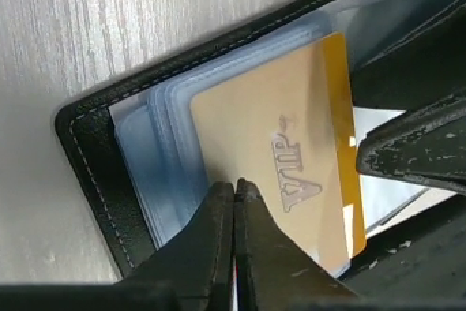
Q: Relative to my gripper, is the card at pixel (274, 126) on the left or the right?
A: Right, judging by the image.
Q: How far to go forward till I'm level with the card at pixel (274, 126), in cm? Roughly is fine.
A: Still 2cm.
